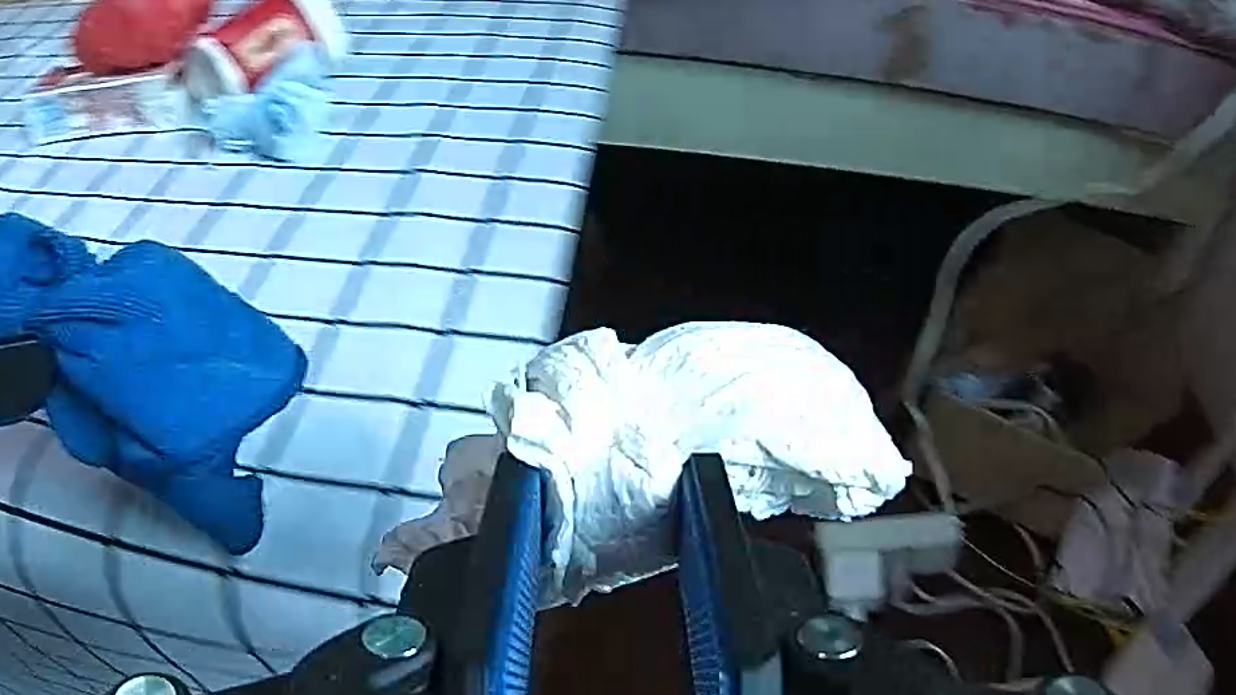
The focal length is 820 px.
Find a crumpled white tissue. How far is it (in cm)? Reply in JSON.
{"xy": [715, 417], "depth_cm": 12.9}
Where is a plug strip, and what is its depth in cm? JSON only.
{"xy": [903, 537], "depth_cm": 67.7}
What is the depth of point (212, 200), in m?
0.377
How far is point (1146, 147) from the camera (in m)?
0.729
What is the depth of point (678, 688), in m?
0.625
